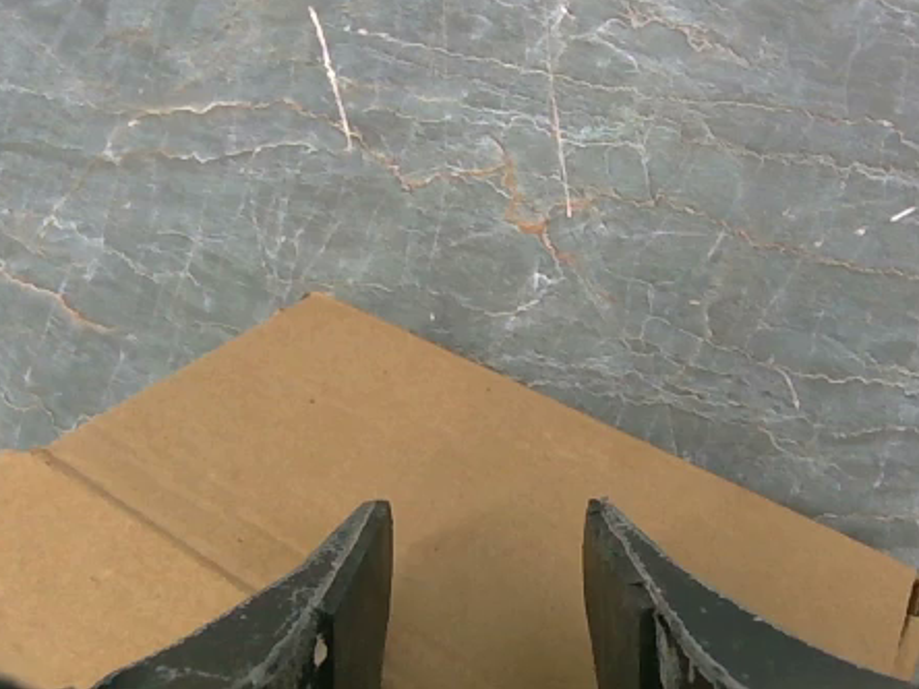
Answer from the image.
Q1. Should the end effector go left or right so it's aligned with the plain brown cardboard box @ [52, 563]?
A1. Pretty sure it's left.

